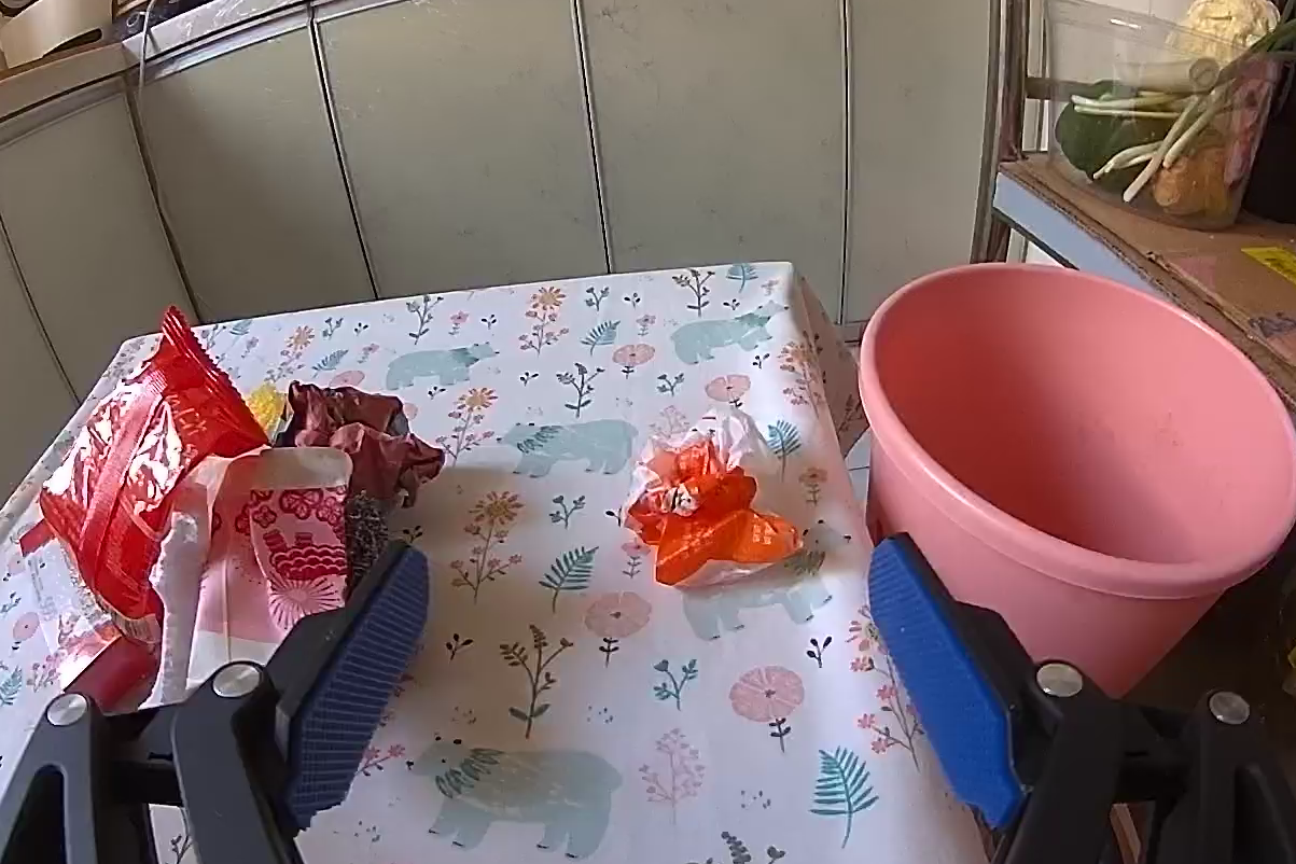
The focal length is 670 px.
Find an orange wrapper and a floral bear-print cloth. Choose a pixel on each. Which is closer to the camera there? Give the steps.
Orange wrapper: pixel (691, 509), depth ≈ 21.9 cm
Floral bear-print cloth: pixel (637, 814), depth ≈ 15.9 cm
Depths: 15.9 < 21.9
Closer: floral bear-print cloth
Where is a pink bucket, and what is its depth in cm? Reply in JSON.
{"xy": [1080, 455], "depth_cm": 34.8}
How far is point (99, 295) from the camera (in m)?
0.75
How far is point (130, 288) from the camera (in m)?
0.83
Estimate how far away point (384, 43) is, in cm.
83.6
